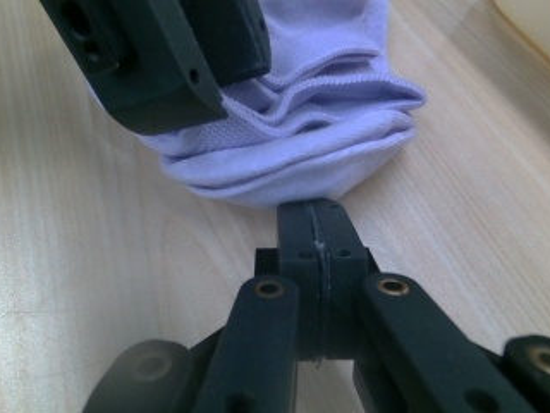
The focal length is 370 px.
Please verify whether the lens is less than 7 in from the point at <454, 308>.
Yes
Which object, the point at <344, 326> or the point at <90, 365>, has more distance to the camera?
the point at <90, 365>
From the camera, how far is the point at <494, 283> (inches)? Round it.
Estimated at 4 in.
